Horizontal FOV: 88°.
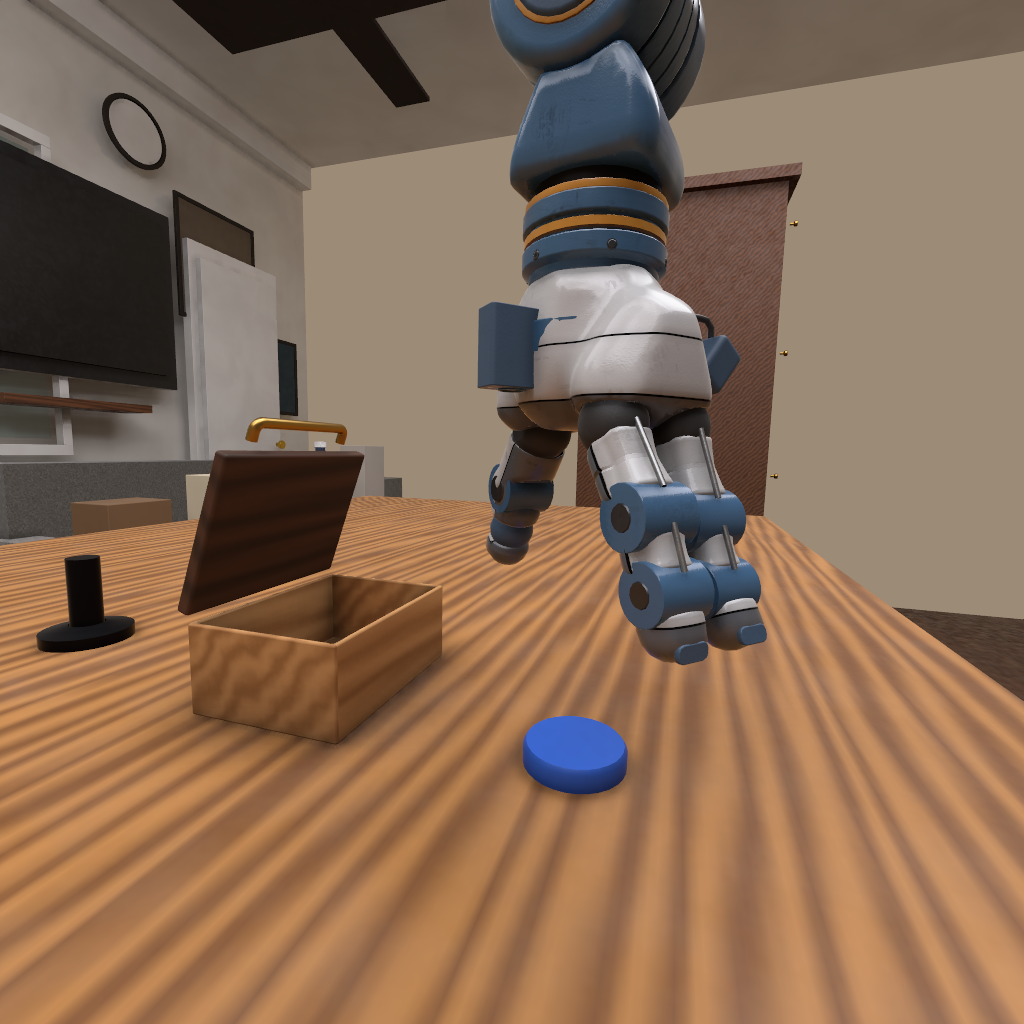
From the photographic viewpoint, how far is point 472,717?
11.08 inches

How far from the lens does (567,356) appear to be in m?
0.19

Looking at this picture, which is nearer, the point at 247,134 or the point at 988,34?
the point at 988,34

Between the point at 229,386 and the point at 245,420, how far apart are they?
0.24 meters

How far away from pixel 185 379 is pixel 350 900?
3.82 meters

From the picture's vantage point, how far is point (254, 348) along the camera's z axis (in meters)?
3.57

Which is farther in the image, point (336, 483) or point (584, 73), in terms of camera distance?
point (336, 483)

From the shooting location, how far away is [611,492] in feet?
0.57

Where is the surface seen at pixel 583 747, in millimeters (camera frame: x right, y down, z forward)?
(32, 106, 237)

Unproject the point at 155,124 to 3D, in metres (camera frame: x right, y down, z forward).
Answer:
(-1.981, -2.153, 2.917)

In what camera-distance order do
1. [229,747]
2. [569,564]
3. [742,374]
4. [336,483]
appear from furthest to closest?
[742,374] > [569,564] > [336,483] > [229,747]

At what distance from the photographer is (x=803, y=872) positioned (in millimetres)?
181

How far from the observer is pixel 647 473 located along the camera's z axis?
6.69 inches

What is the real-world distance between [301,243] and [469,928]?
4.94 m

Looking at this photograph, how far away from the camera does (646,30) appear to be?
0.18m

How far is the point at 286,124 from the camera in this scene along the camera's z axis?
11.753ft

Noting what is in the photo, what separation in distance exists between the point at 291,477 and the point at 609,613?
292mm

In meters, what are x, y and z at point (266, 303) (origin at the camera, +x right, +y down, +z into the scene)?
(-1.708, -1.451, 3.653)

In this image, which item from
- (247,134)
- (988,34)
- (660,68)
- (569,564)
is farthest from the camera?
(247,134)

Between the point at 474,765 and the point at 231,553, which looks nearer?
the point at 474,765

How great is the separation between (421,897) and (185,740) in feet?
0.51

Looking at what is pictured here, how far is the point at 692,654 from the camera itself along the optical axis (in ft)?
0.52

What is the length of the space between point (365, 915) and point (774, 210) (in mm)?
2897
